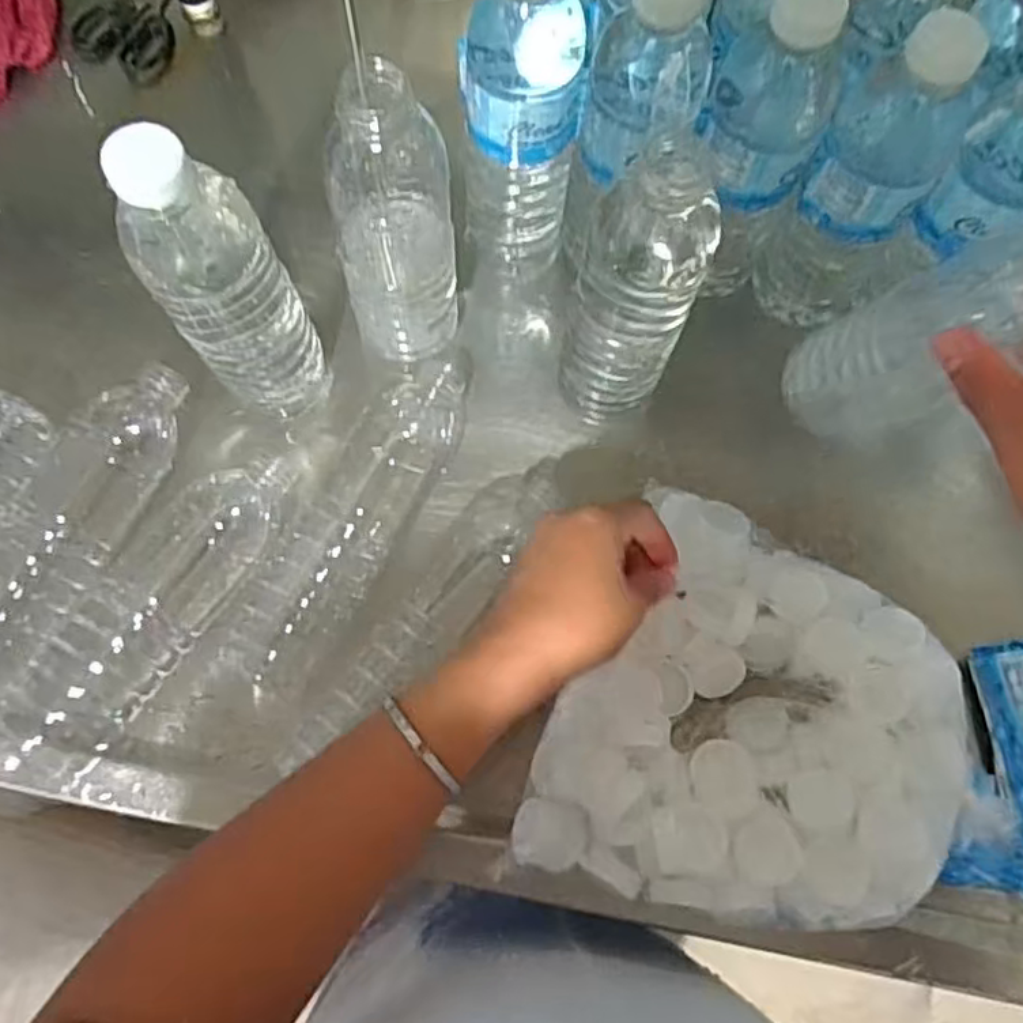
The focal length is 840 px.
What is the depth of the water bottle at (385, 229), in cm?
44.6
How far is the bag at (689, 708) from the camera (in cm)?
44.6
